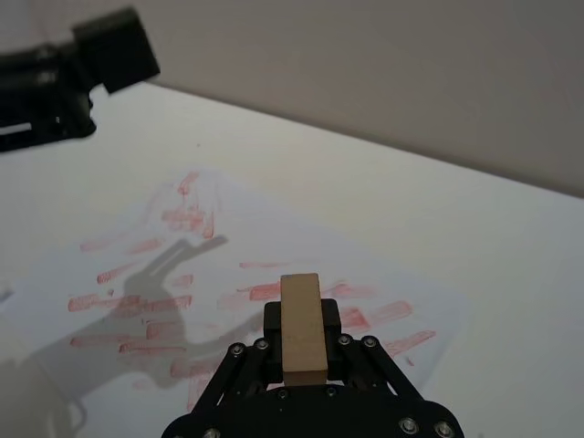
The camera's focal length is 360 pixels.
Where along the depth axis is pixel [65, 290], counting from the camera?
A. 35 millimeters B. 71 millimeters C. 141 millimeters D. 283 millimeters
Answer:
D
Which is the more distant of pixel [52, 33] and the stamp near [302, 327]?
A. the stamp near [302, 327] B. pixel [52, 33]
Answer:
B
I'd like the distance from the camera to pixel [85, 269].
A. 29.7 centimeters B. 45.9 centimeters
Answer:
A
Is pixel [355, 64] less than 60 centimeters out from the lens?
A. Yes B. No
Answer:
A
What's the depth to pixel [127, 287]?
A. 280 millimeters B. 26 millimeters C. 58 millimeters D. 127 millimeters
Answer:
A
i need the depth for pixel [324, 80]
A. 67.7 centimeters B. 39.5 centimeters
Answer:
B
